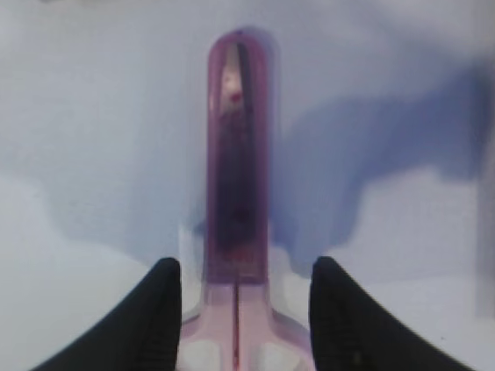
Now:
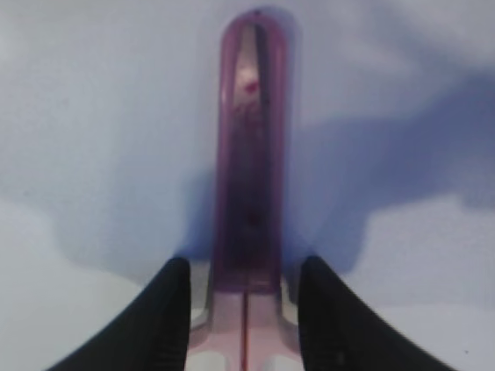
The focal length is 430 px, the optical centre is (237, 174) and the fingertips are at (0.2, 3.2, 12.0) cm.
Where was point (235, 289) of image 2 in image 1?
[226, 281]
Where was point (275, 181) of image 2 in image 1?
[260, 180]
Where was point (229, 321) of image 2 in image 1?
[221, 311]
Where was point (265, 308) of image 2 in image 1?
[255, 298]
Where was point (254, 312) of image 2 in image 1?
[244, 302]
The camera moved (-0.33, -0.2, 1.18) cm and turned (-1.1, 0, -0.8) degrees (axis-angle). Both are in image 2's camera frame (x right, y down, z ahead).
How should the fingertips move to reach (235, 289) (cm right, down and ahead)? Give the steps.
In image 1: (226, 281)
Lens distortion: small
Without the rotation = (226, 281) rotated by (1.1, 0, 0.8) degrees = (225, 272)
Parallax in y = 272 − 289 = -17 px
Pixels from centre = 272 − 174 = 98 px
Depth = (focal length × move down − pixels from centre × move ahead) / parallax = (430 × (-0.2) − 98 × 1.18) / (-17) = (-86 − 115.64) / (-17) = -201.64 / (-17) = 11.9 cm
Right of the camera = (x − centre x) × depth / focal length = (235 − 237) × 11.9 / 430 = -0.1 cm
Down from the camera = (y − centre y) × depth / focal length = (289 − 174) × 11.9 / 430 = 3.2 cm
From the fingertips = (right, down, depth) − fingertips = (-0.1, 3.2, 11.9) − (0.2, 3.2, 12.0) = (-0.3, 0.0, -0.1) cm
Would closing now pinch that exact spot? yes
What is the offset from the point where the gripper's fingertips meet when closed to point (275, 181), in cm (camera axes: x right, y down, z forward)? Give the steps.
In image 1: (260, 180)
Lens distortion: small
Without the rotation = (260, 180) rotated by (1.1, 0, 0.8) degrees = (260, 172)
Parallax in x = 260 − 275 = -15 px
Pixels from centre = 260 − 237 = 23 px
Depth = (focal length × move right − pixels from centre × move ahead) / parallax = (430 × (-0.33) − 23 × 1.18) / (-15) = (-141.9 − 27.14) / (-15) = -169.04 / (-15) = 11.3 cm
Right of the camera = (x − centre x) × depth / focal length = (275 − 237) × 11.3 / 430 = 1.0 cm
Down from the camera = (y − centre y) × depth / focal length = (181 − 174) × 11.3 / 430 = 0.2 cm
From the fingertips = (right, down, depth) − fingertips = (1.0, 0.2, 11.3) − (0.2, 3.2, 12.0) = (0.8, -3.0, -0.7) cm
Would closing now pinch that exact spot? no
